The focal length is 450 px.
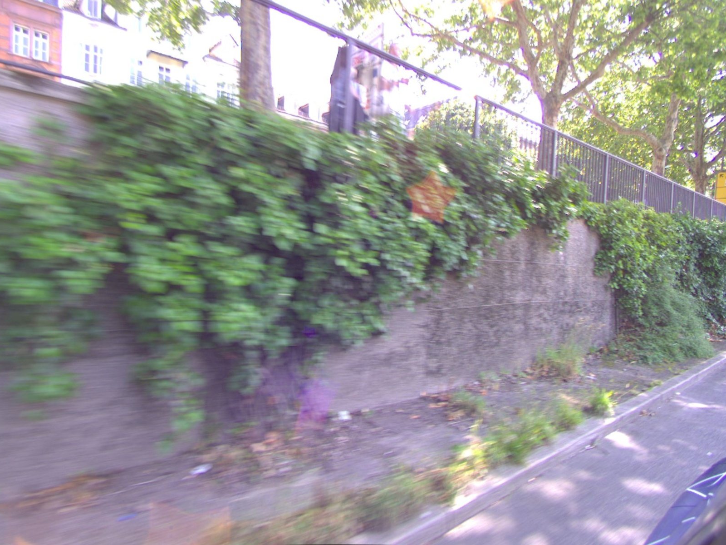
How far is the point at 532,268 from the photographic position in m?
6.02

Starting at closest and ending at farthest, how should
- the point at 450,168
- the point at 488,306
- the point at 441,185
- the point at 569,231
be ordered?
the point at 441,185 → the point at 450,168 → the point at 488,306 → the point at 569,231

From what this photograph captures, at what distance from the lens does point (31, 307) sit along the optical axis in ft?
6.98

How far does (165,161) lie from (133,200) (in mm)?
347

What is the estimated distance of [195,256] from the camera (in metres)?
2.54

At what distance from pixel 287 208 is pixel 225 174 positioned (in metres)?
0.44

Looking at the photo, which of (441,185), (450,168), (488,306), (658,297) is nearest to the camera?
(441,185)

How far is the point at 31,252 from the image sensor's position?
79.5 inches

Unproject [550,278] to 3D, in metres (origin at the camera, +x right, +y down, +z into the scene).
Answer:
(2.57, 0.08, 6.34)

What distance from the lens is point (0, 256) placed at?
6.53ft

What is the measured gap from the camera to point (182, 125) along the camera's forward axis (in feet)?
8.19

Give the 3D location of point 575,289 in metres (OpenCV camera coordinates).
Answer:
(3.16, 0.25, 6.89)

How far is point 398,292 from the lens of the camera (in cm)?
349

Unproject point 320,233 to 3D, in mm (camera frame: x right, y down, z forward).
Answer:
(-275, -243, 2864)

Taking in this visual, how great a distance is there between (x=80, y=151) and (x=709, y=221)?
13.4 meters

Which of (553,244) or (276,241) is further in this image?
(553,244)

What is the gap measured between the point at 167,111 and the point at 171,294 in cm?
97

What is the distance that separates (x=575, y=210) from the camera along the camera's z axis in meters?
5.79

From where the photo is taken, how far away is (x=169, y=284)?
2.49m

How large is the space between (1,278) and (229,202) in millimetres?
1251

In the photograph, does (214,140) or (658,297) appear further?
(658,297)

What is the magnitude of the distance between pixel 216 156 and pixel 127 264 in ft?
2.70

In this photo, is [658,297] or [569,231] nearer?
[569,231]
